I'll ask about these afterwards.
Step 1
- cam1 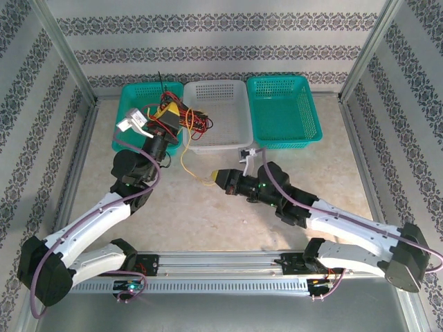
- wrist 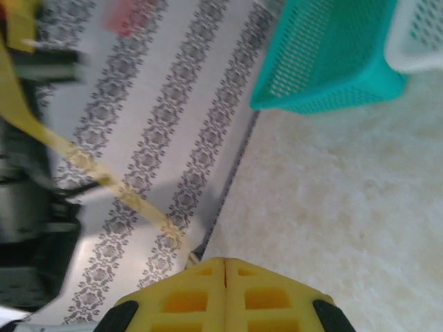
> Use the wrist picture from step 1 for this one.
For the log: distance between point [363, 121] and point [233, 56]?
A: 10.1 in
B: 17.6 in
B
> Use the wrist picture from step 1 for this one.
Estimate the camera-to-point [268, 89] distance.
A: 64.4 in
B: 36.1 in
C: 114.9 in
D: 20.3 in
D
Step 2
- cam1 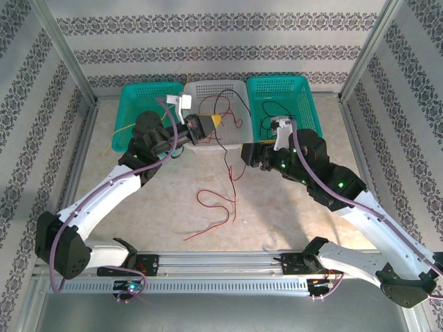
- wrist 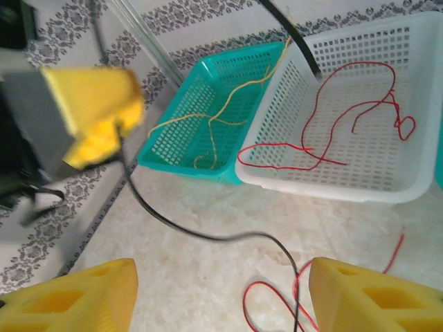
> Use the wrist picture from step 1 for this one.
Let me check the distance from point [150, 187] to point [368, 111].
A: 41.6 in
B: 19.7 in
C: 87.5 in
B
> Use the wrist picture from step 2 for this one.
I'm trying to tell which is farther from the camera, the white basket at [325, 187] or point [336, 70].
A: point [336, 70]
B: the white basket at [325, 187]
A
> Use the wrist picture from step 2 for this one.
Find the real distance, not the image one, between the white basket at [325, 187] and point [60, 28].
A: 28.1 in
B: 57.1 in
A
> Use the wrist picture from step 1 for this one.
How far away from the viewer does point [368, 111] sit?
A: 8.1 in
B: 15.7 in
B
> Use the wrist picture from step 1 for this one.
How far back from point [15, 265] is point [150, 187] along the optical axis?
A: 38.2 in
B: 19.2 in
B
